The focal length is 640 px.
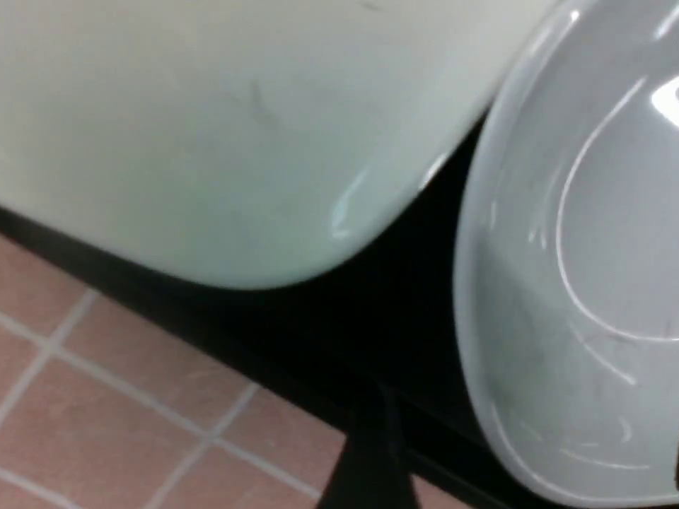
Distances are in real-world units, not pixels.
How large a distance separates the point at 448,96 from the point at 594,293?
0.07 metres

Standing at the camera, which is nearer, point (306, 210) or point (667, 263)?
point (306, 210)

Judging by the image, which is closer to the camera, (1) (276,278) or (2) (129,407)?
(1) (276,278)

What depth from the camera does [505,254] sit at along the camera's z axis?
15.4cm

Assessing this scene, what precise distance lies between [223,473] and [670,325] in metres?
0.13

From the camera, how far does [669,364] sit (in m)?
0.17

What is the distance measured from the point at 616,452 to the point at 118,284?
13.3cm

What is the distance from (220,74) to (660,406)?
0.14m

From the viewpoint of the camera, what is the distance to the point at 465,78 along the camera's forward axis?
0.439 feet

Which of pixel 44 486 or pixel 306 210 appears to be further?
pixel 44 486

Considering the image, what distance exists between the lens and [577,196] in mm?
158

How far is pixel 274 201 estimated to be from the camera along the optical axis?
5.37 inches

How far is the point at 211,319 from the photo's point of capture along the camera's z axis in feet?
0.51

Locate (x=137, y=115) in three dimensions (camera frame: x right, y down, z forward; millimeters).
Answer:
(-42, -29, 133)

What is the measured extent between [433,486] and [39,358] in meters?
0.11

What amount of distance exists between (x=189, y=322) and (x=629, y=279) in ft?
0.36

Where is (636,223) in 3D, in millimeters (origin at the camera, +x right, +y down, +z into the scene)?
(73, -8, 162)

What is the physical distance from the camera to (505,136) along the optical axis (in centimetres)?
13.1

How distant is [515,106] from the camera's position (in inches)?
5.07

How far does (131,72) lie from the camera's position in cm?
13.0

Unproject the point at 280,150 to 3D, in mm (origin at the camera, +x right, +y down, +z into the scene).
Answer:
(-13, -22, 137)
